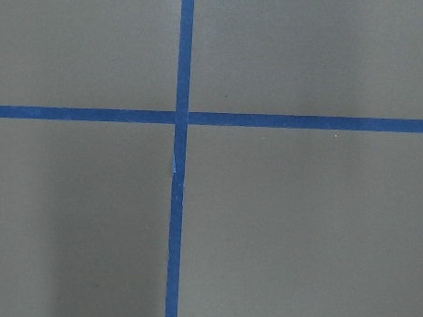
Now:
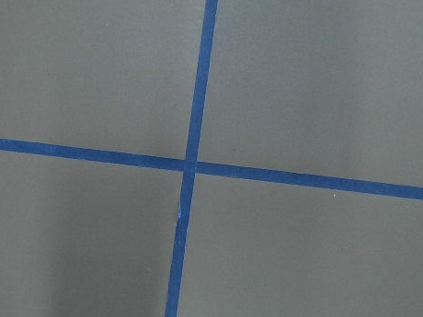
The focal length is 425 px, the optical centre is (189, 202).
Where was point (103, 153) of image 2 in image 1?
[90, 112]
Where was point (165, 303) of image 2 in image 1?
[167, 261]
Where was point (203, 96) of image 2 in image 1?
[190, 42]
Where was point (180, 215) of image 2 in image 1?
[175, 169]
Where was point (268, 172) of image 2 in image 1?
[265, 117]
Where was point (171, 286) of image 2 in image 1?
[171, 243]
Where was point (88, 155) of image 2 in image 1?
[75, 115]
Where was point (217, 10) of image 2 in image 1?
out of view
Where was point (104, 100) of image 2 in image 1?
[86, 55]
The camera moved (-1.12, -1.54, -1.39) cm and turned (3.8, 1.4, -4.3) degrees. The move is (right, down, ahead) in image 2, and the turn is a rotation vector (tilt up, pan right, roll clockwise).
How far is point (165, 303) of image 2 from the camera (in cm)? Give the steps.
Same point in image 1: (167, 261)
Lens distortion: small
With the camera's turn undone = (167, 261) rotated by (-3.8, -1.4, 4.3) degrees = (151, 288)
Shift in y = 288 - 303 = -15 px
Pixels from centre = 288 - 202 = 86 px
Depth = (focal length * move down - pixels from centre * move ahead) / shift = (425 * (-1.54) - 86 * (-1.39)) / (-15) = (-654.5 - (-119.54)) / (-15) = -534.96 / (-15) = 35.7 cm
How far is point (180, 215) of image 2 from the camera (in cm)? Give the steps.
Same point in image 1: (175, 169)
Lens distortion: small
With the camera's turn undone = (175, 169) rotated by (-3.8, -1.4, 4.3) degrees = (166, 196)
Shift in y = 196 - 215 = -19 px
Pixels from centre = 196 - 202 = -6 px
Depth = (focal length * move down - pixels from centre * move ahead) / shift = (425 * (-1.54) - (-6) * (-1.39)) / (-19) = (-654.5 - 8.34) / (-19) = -662.84 / (-19) = 34.9 cm
